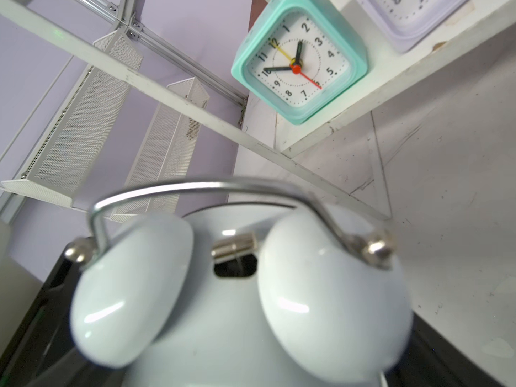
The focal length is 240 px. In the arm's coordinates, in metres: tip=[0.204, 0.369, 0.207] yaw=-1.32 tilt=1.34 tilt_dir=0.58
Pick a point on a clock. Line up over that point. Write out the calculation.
Clock: pixel (301, 55)
Where the gripper would land: (468, 346)
Error right in the image ~ 0.044 m (as if seen from straight overhead; perspective puts the point's pixel left of the landing spot)
Error up in the image ~ 0.116 m
Image right, in the arm's axes = (cos(yaw), sin(yaw)) = (cos(-1.32), sin(-1.32)) = (0.248, -0.969)
Image up, in the arm's axes = (-sin(yaw), cos(yaw)) = (0.969, 0.248)
Move = error right * image right + error up * image up = 0.044 * (0.248, -0.969) + 0.116 * (0.969, 0.248) = (0.123, -0.014) m
Goal = tip + move = (0.204, 0.369) + (0.123, -0.014) = (0.327, 0.355) m
Length of the move = sqrt(0.123**2 + (-0.014)**2) = 0.124 m
Lined up to begin with (within 0.02 m)? 0.124 >= 0.02, so no
